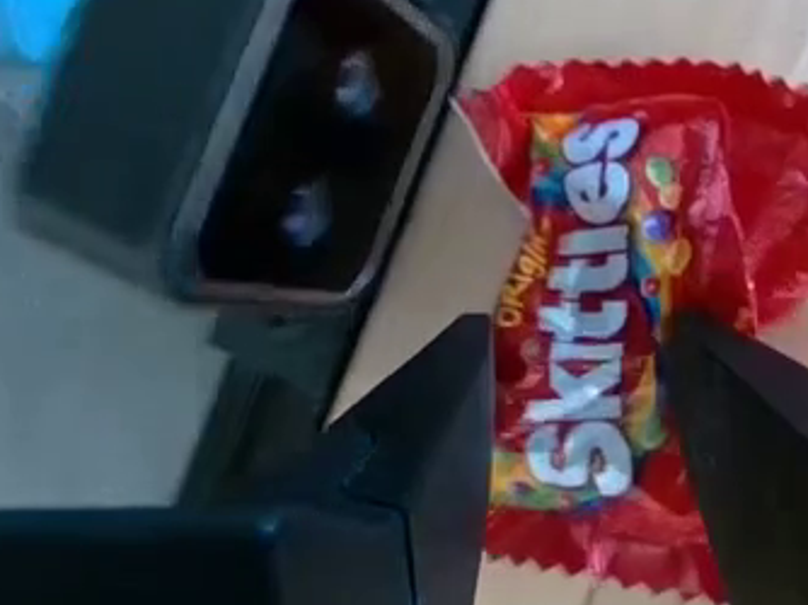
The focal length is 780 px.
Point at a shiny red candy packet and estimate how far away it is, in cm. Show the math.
Position in the image: (702, 177)
Edge pixels: (591, 572), (695, 65)
Size in pixels = √((695 − 591)² + (572 − 65)²) = 518 px
Actual size ≈ 7.5 cm
Depth = focal length × actual size ÷ size in pixels = 780 × 7.5 ÷ 518 = 11.3 cm
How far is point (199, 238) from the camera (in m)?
0.09
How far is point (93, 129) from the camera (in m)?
0.09
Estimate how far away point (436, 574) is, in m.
0.07
